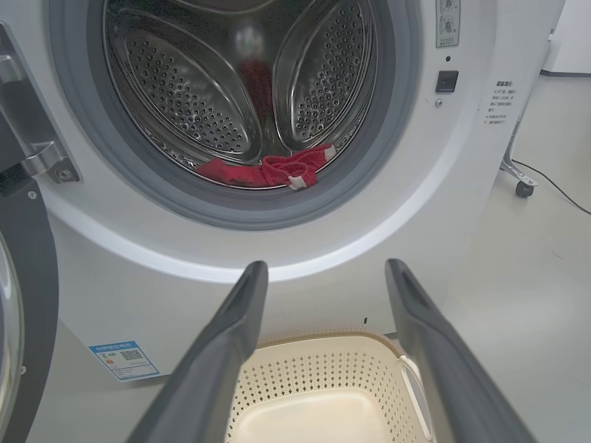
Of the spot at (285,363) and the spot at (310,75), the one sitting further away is the spot at (310,75).
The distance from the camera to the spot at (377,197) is 0.356 m.
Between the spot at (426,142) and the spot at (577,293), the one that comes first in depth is the spot at (426,142).
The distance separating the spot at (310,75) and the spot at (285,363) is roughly 0.463 m.
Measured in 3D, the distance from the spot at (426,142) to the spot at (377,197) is 0.083 m.
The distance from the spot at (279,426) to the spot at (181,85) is 0.606 m.
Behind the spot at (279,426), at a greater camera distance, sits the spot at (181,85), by 0.139 m.
